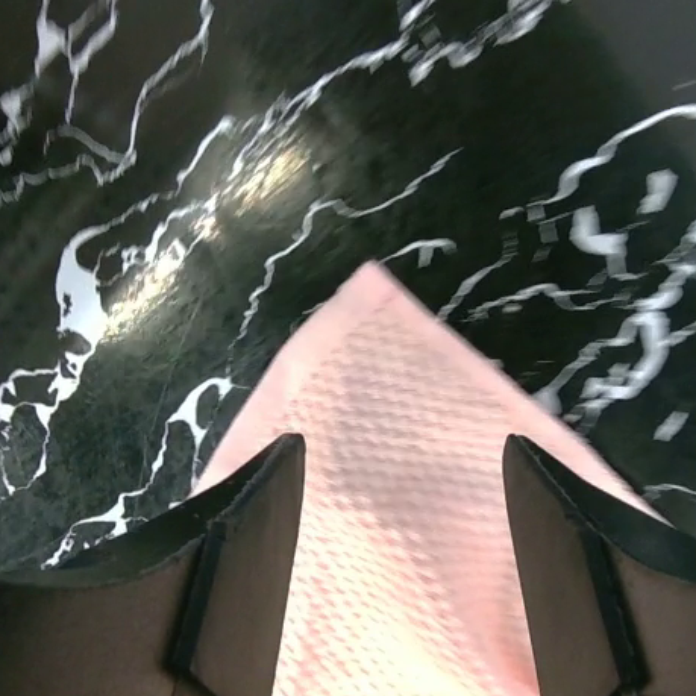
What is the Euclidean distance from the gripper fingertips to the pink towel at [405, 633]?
around 7.2 centimetres

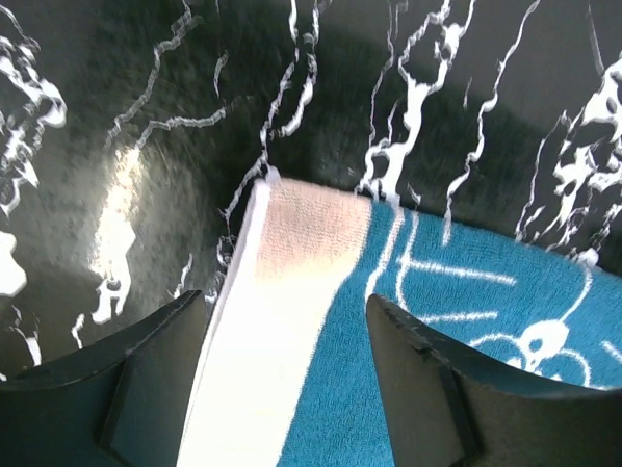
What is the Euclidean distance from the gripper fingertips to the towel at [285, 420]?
around 10.1 centimetres

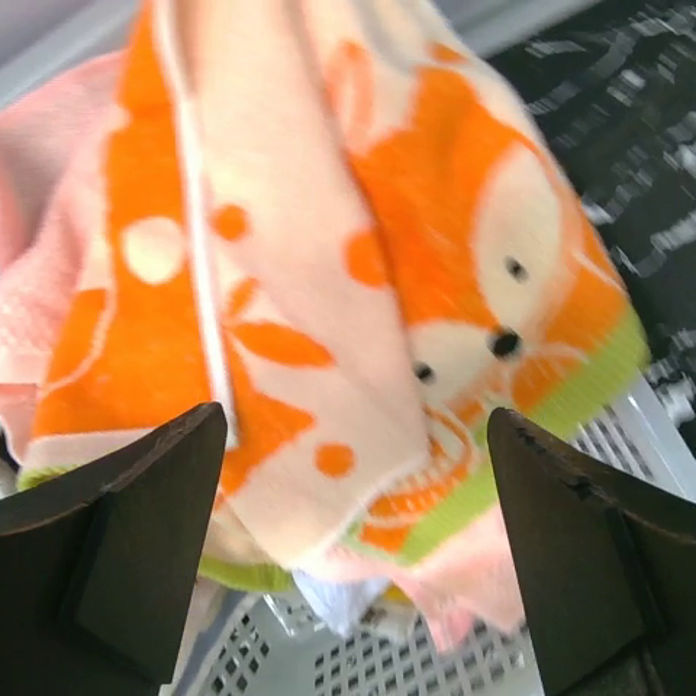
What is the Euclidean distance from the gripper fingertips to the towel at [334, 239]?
around 10.4 centimetres

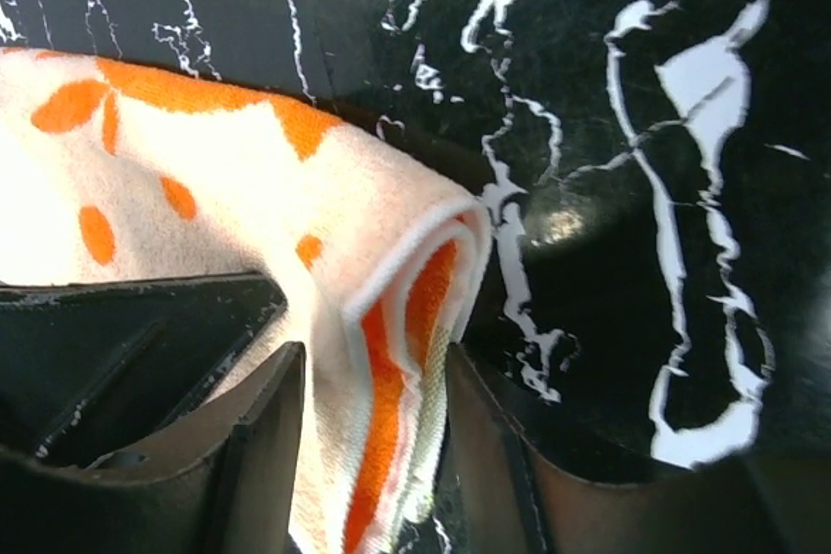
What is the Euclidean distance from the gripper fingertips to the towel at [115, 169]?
around 11.9 centimetres

